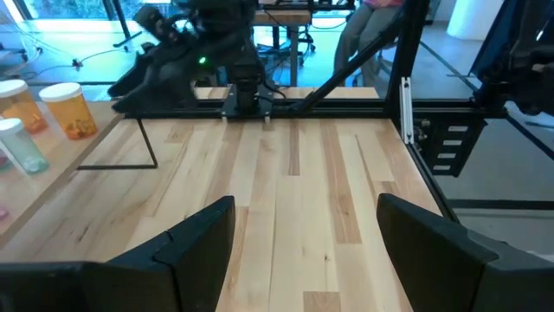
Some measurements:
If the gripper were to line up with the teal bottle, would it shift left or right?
left
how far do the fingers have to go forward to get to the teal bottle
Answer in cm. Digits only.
20.2
